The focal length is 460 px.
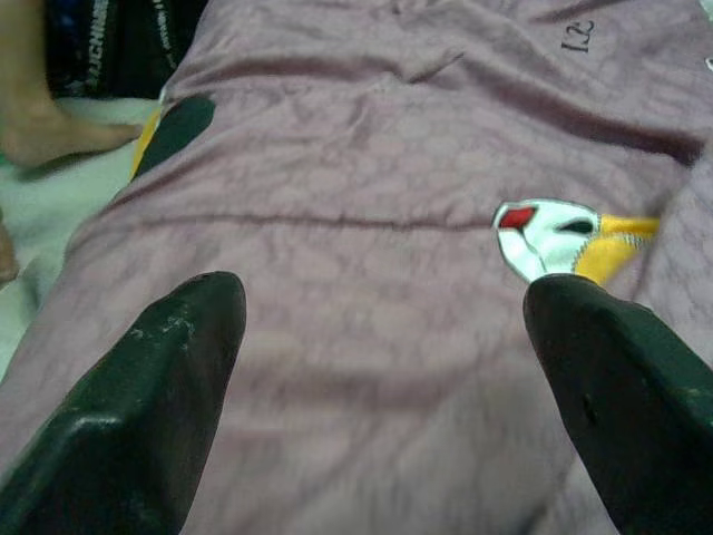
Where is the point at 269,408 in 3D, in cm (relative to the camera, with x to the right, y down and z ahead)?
(-3.1, 4.9, 15.4)

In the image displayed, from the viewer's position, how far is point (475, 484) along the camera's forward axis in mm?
122

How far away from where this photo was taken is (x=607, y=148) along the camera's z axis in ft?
0.949

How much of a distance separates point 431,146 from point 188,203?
0.456ft

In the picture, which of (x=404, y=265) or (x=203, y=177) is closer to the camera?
(x=404, y=265)

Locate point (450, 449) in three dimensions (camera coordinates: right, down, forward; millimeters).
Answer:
(25, 52, 126)

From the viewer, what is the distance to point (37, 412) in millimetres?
152

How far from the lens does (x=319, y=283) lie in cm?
19.3

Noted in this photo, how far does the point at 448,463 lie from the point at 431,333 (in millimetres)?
61

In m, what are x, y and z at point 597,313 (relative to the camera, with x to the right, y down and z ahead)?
(0.039, 0.008, 0.074)

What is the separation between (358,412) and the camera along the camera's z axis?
6.12 inches

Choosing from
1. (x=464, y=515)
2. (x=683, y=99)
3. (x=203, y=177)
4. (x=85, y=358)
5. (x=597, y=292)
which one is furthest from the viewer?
(x=683, y=99)

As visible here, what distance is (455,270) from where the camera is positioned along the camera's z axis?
0.204 meters

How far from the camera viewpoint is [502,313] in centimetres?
18.8

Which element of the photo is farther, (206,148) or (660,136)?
(660,136)

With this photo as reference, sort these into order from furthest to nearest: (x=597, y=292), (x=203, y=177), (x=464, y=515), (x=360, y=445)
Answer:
(x=203, y=177) → (x=360, y=445) → (x=464, y=515) → (x=597, y=292)

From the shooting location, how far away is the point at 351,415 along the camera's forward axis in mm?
155

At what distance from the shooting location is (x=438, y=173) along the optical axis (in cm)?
24.9

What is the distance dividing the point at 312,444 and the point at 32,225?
81.9 centimetres

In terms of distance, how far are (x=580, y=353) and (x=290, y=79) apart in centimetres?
28.5

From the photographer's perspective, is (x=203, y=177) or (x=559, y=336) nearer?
(x=559, y=336)

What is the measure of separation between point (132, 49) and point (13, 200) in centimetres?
36.8

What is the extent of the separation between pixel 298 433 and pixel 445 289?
0.087 meters
